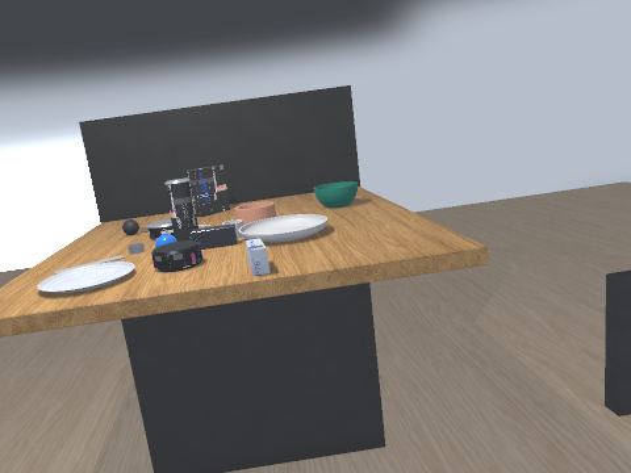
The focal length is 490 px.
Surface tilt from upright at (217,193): 0 deg
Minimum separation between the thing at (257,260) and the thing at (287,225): 0.10 m
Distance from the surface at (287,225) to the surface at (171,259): 0.32 m
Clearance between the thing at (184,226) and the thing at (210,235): 0.04 m
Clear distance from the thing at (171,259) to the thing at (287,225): 0.10 m
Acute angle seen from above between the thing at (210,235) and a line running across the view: 7 deg
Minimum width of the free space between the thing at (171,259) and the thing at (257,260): 0.10 m
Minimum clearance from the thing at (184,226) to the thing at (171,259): 0.12 m
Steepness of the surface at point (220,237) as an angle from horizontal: 90 deg
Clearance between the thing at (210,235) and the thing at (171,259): 0.06 m
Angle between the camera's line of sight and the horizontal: 13 deg
